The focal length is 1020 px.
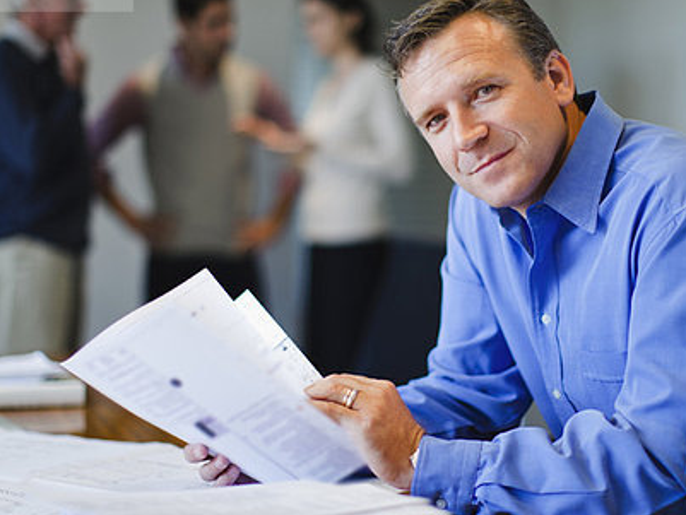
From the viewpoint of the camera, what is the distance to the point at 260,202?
12.8ft

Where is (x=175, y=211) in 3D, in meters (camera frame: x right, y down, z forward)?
(-0.59, -0.16, 3.61)

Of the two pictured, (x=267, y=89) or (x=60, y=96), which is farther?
(x=267, y=89)

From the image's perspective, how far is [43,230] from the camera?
3.14m

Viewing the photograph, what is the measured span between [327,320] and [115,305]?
77 cm

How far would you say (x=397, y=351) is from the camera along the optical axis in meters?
2.26

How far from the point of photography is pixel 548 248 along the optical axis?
1.19 metres

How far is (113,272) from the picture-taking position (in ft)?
12.2

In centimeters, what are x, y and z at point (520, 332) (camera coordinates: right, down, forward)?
(22, 9, 127)

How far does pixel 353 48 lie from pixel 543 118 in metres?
2.46

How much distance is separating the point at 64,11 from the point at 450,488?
2534mm

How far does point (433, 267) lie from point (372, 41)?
1.61m

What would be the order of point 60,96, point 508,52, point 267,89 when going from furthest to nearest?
point 267,89 > point 60,96 > point 508,52

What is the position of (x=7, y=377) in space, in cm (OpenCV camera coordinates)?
(-53, 19, 165)

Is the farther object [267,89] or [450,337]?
[267,89]

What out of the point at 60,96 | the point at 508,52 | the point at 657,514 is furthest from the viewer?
the point at 60,96

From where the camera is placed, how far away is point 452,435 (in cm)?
125

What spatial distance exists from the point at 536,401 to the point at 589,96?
404 millimetres

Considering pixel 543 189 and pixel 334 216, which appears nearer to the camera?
pixel 543 189

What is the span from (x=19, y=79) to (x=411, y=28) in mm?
2101

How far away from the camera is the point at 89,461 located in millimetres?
1197

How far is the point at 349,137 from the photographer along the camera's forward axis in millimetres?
3585

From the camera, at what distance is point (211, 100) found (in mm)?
3560
